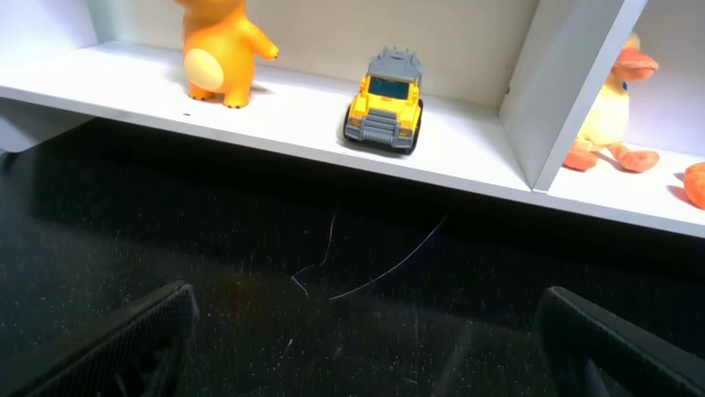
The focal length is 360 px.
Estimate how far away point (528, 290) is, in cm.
32.7
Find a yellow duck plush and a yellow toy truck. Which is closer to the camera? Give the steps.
Yellow duck plush: at (606, 122), depth ≈ 32.7 cm
Yellow toy truck: at (382, 119), depth ≈ 28.0 cm
Compare the depths: 28.0 < 32.7
Closer to the camera: yellow toy truck
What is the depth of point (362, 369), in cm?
24.5
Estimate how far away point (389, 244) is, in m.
0.36
